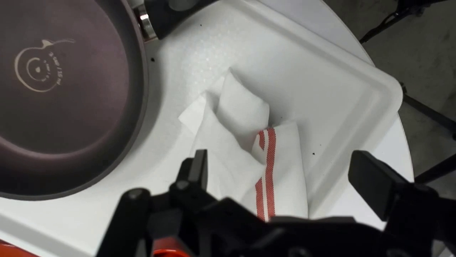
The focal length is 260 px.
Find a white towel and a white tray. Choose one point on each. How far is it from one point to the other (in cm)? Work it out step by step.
White towel: at (238, 170), depth ≈ 27.7 cm
White tray: at (323, 89), depth ≈ 34.0 cm
Difference across the image ≈ 14.8 cm
Depth difference = 34.0 − 27.7 = 6.3 cm
Total distance = √(difference across the image² + depth difference²) = √(14.8² + 6.3²) = 16.1 cm
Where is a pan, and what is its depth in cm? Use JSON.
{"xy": [75, 86], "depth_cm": 33.8}
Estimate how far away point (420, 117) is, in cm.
113.5
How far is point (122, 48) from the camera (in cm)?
32.7
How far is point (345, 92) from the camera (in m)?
0.34
